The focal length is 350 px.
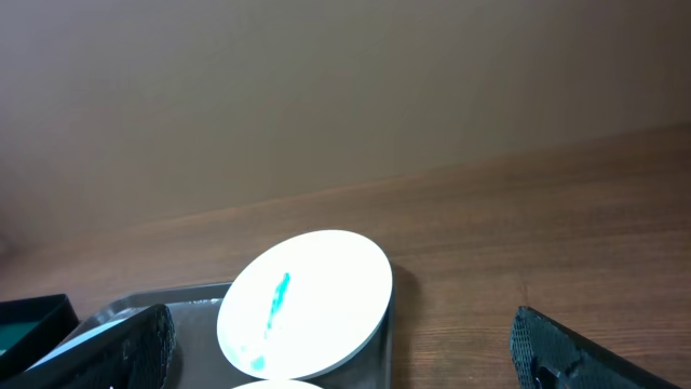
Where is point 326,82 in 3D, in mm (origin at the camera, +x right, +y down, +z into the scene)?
(-25, -177, 563)

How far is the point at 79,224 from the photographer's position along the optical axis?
0.781 metres

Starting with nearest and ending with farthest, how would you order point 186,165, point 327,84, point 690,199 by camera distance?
point 690,199, point 327,84, point 186,165

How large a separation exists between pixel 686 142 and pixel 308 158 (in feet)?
1.821

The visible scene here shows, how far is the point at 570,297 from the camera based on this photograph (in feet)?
0.994

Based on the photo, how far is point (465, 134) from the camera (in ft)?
1.881

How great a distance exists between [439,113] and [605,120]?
25.0cm

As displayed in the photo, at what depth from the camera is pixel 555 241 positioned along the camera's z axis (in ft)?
1.220

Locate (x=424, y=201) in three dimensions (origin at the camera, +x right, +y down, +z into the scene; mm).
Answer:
(123, 12, 522)

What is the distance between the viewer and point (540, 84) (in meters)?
0.523

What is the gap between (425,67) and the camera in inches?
21.00

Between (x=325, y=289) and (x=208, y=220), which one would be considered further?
(x=208, y=220)

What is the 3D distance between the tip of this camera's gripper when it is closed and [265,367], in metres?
0.257

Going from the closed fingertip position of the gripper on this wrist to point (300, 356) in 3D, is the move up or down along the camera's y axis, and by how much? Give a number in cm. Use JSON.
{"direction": "down", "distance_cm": 11.5}

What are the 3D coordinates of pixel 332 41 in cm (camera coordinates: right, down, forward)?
(-1.6, -23.1, 53.3)

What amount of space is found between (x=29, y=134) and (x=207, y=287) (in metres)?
0.561

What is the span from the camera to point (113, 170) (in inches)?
27.50

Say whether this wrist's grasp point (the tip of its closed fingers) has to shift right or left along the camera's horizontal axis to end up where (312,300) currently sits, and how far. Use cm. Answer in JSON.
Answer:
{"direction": "left", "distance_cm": 3.2}

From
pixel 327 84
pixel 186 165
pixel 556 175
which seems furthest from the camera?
pixel 186 165

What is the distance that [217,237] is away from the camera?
1.968 feet

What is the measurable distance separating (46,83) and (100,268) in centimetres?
34.9

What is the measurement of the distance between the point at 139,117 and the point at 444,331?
24.51 inches

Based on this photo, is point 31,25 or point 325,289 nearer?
point 325,289

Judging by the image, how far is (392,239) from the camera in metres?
0.457

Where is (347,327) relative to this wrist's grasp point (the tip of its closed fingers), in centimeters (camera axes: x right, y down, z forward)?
(0.5, 9.5, 24.3)

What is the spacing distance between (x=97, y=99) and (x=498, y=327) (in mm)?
725

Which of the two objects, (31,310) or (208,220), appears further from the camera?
(208,220)
